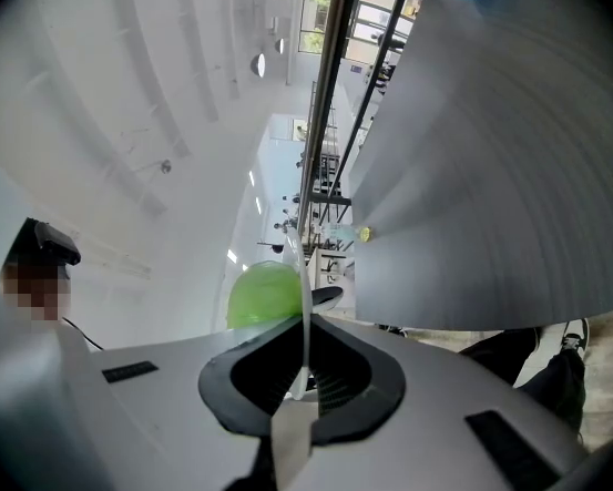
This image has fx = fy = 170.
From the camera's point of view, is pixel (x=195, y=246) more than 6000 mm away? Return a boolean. false
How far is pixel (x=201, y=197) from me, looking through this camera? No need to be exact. 275 cm
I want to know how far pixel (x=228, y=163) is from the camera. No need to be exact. 319 cm
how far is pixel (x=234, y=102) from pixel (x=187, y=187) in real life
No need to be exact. 272 cm
